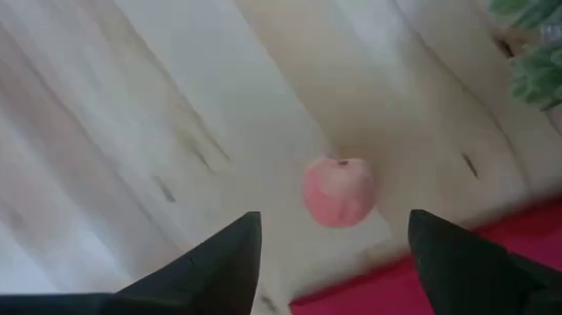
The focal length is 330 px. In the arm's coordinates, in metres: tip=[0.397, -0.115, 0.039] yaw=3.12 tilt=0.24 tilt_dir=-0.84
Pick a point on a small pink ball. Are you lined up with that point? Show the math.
Small pink ball: pixel (338, 183)
Going straight down, the gripper lands at: (340, 203)
Offset right in the image ≈ -0.001 m
Offset up in the image ≈ 0.008 m
Image right, in the arm's axes = (cos(yaw), sin(yaw)) = (cos(3.12), sin(3.12)) = (-1.000, 0.022)
Image up, in the arm's axes = (-sin(yaw), cos(yaw)) = (-0.022, -1.000)
Move = offset right × image right + offset up × image up = -0.001 × (-1.000, 0.022) + 0.008 × (-0.022, -1.000) = (0.001, -0.008) m
Target = tip + move = (0.397, -0.115) + (0.001, -0.008) = (0.398, -0.123) m
Distance to move = √(0.001² + (-0.008)²) = 0.008 m
Lined up (within 0.02 m)? 0.008 < 0.02, so yes
